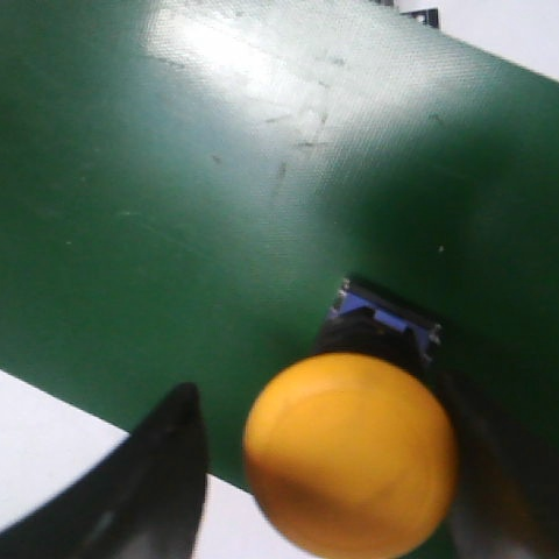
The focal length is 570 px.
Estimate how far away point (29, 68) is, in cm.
17.3
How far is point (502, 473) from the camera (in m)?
0.08
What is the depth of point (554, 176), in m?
0.16
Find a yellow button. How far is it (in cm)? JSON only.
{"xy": [351, 452], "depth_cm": 9.0}
